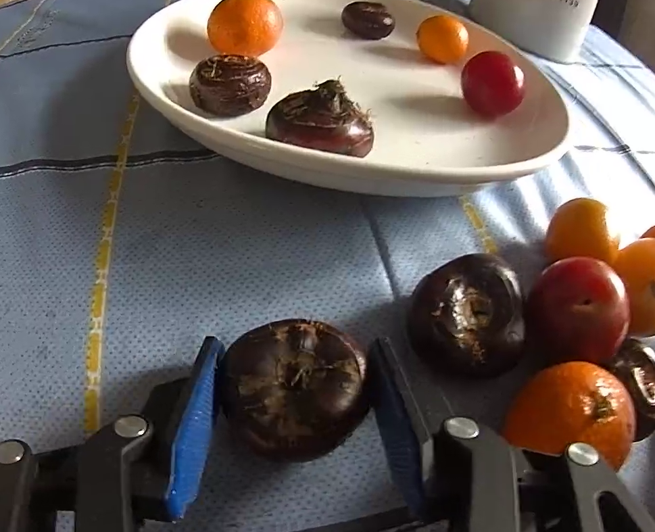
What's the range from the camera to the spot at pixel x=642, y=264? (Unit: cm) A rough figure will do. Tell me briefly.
Seen from the camera, the spot at pixel x=642, y=264 lies at a depth of 14 centimetres.
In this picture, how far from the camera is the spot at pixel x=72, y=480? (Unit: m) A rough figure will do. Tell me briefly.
Relative to the camera, the spot at pixel x=72, y=480 sits at a depth of 0.06 metres.
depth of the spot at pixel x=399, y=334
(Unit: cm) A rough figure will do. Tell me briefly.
The estimated depth of the spot at pixel x=399, y=334 from the camera is 14 centimetres.
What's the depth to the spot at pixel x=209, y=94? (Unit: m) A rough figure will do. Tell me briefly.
From the viewpoint of this photo, the spot at pixel x=209, y=94 is 0.18 metres away.
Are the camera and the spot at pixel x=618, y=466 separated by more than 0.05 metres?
yes
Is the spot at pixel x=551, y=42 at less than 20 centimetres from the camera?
no
